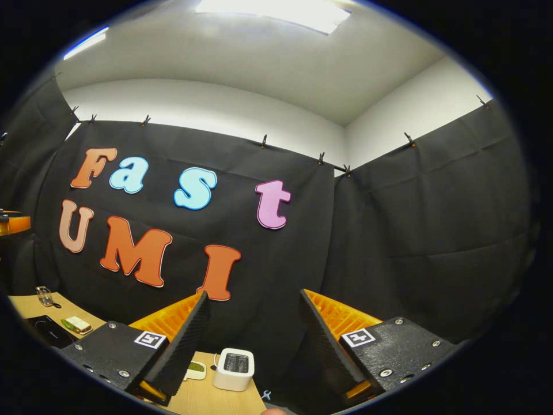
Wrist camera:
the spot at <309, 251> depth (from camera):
85.0 centimeters
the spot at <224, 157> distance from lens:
94.7 centimeters
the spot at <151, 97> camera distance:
138.9 centimeters
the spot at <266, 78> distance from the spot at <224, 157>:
167.0 centimeters
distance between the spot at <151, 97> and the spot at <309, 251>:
234.1 centimeters
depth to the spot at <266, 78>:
172.7 centimeters
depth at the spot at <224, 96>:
176.9 centimeters
